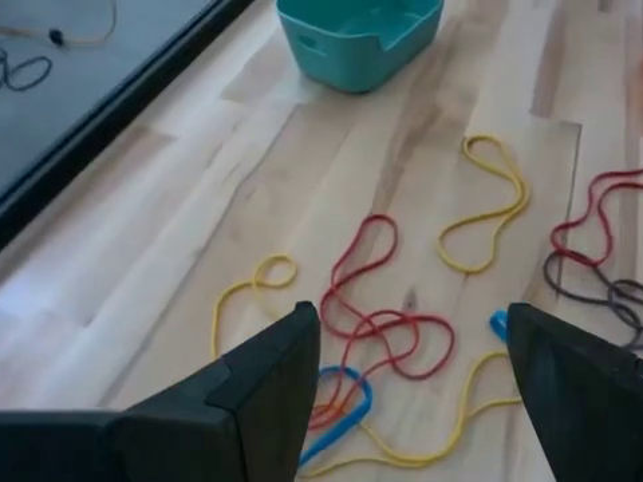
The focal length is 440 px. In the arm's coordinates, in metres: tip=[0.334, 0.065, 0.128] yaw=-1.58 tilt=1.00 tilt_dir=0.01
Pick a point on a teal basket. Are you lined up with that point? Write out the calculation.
Teal basket: at (355, 38)
Spot straight below the gripper: (405, 446)
Error right in the image ≈ -0.027 m
Error up in the image ≈ 0.271 m
Image right, in the arm's axes = (cos(yaw), sin(yaw)) = (cos(-1.58), sin(-1.58)) = (-0.009, -1.000)
Image up, in the arm's axes = (-sin(yaw), cos(yaw)) = (1.000, -0.009)
Move = error right × image right + error up × image up = -0.027 × (-0.009, -1.000) + 0.271 × (1.000, -0.009) = (0.271, 0.025) m
Target = tip + move = (0.334, 0.065) + (0.271, 0.025) = (0.605, 0.090) m
Length of the move = √(0.271² + 0.025²) = 0.272 m
Lined up (within 0.02 m)? 0.272 ≥ 0.02, so no
